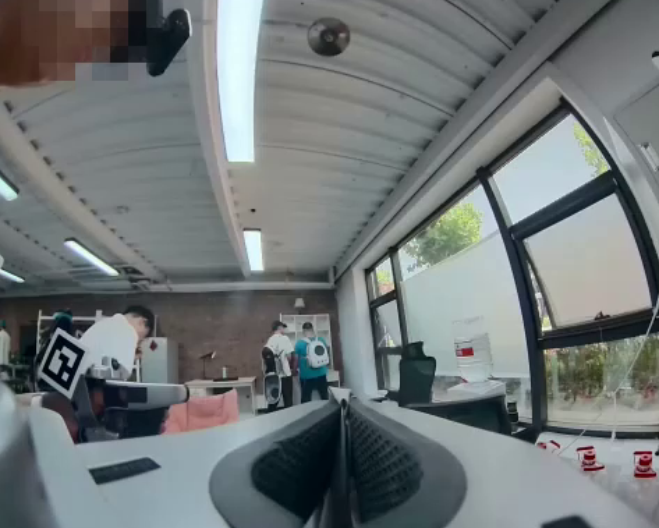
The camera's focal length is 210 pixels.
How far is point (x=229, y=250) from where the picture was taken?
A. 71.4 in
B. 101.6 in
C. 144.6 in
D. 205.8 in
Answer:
C
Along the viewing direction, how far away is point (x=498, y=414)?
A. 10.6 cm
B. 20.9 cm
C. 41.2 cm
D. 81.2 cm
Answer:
C
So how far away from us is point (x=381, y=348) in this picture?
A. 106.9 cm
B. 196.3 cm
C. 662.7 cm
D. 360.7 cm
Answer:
D
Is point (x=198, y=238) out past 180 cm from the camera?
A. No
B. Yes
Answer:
B
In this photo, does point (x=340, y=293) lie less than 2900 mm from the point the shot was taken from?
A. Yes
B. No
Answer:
B
